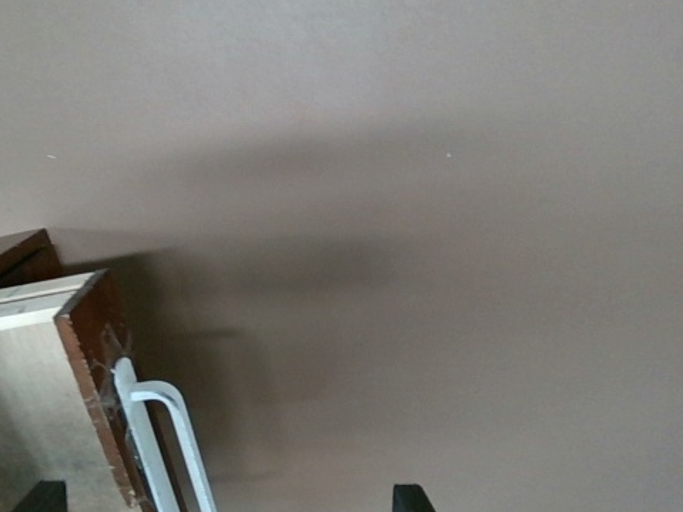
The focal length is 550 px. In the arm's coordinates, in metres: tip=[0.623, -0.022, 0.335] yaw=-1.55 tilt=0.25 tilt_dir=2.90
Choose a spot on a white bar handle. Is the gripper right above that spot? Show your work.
White bar handle: pixel (197, 472)
Spot straight below the gripper: (275, 193)
Error right in the picture ≈ -0.049 m
Error up in the picture ≈ -0.164 m
Picture right, in the arm's axes = (cos(yaw), sin(yaw)) = (cos(-1.55), sin(-1.55)) = (0.021, -1.000)
Picture up, in the arm's axes = (-sin(yaw), cos(yaw)) = (1.000, 0.021)
Move = error right × picture right + error up × picture up = -0.049 × (0.021, -1.000) + (-0.164) × (1.000, 0.021) = (-0.165, 0.046) m
Goal = tip + move = (0.623, -0.022) + (-0.165, 0.046) = (0.458, 0.024) m
Distance to move = √((-0.165)² + 0.046²) = 0.171 m
Lined up (within 0.02 m)? 0.171 ≥ 0.02, so no
